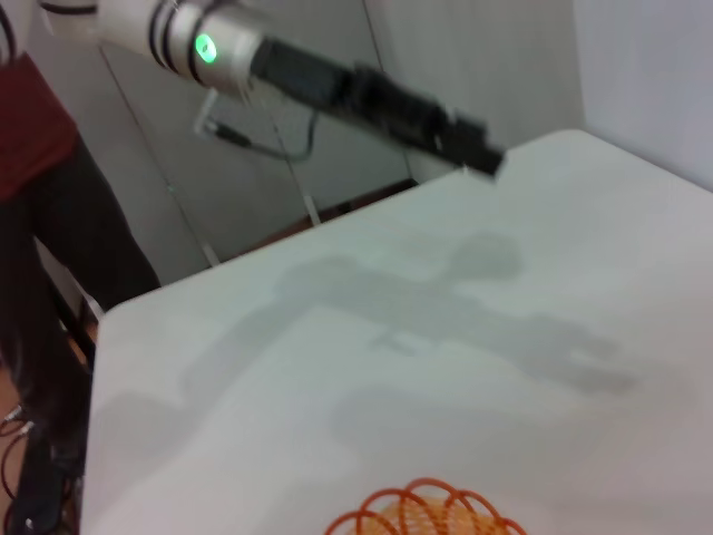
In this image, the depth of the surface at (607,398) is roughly 477 millimetres.
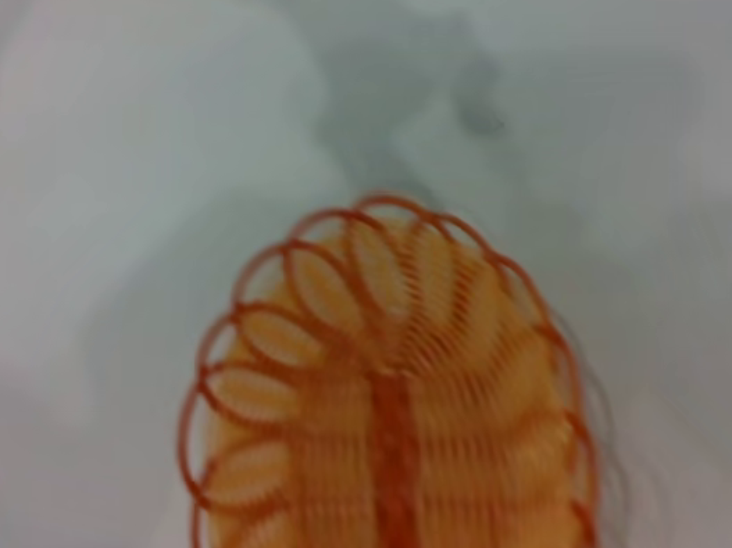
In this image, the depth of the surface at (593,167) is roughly 381 millimetres.
